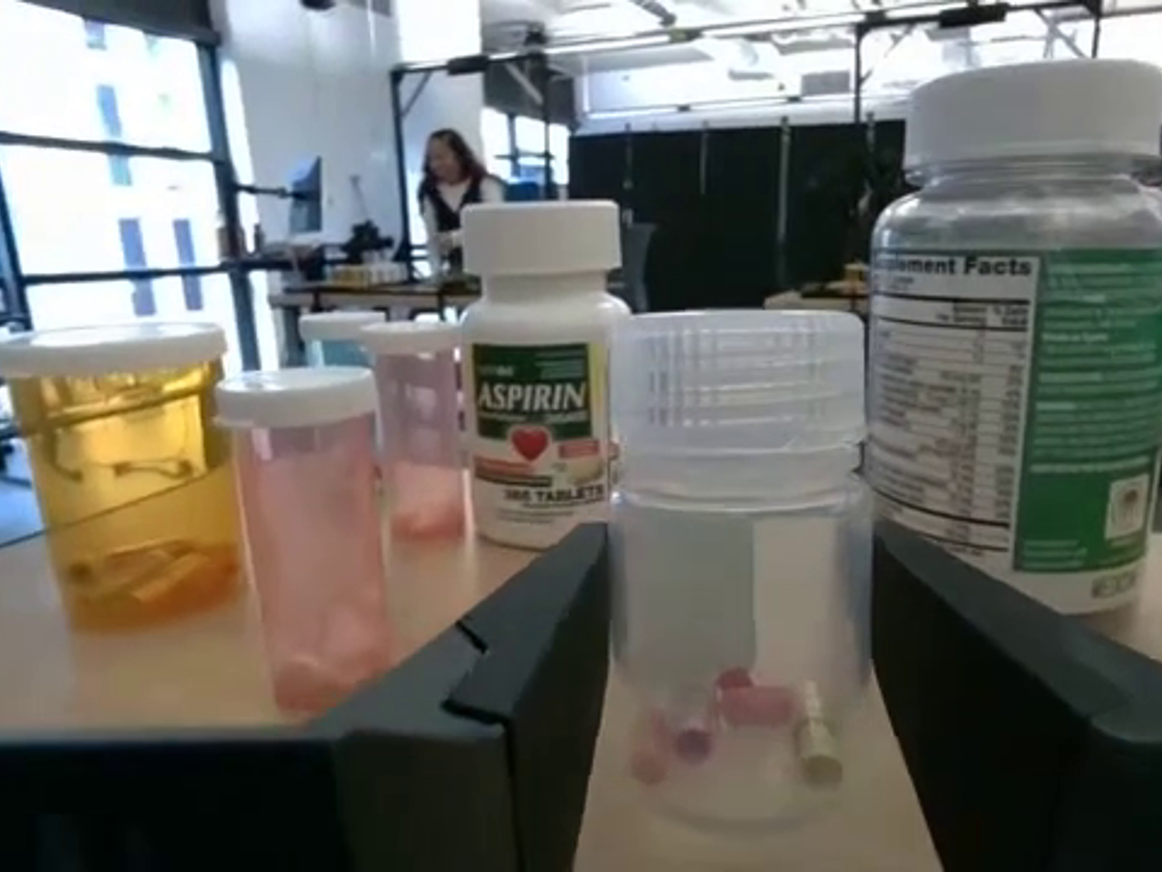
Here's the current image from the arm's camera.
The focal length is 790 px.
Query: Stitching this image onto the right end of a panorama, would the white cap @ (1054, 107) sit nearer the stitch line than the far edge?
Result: no
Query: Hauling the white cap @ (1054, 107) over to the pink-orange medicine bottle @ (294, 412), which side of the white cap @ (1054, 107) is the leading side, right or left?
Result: left
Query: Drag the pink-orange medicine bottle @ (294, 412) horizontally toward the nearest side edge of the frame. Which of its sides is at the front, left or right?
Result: left
